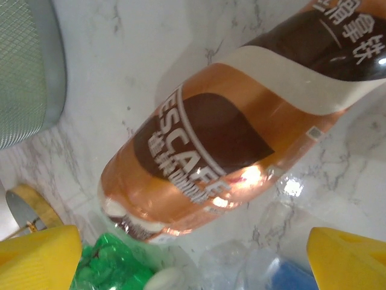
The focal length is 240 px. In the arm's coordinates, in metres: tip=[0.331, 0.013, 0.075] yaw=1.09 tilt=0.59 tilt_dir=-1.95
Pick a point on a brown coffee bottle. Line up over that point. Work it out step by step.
Brown coffee bottle: at (223, 133)
Spot straight below the gripper: (202, 229)
Offset right in the image ≈ 0.006 m
Offset up in the image ≈ 0.043 m
Image right, in the arm's axes = (cos(yaw), sin(yaw)) = (cos(1.09), sin(1.09)) = (0.462, 0.887)
Image up, in the arm's axes = (-sin(yaw), cos(yaw)) = (-0.887, 0.462)
Move = offset right × image right + offset up × image up = 0.006 × (0.462, 0.887) + 0.043 × (-0.887, 0.462) = (-0.035, 0.025) m
Goal = tip + move = (0.331, 0.013) + (-0.035, 0.025) = (0.296, 0.038) m
Length of the move = √((-0.035)² + 0.025²) = 0.043 m
Lined up to begin with (within 0.02 m)? 0.043 ≥ 0.02, so no
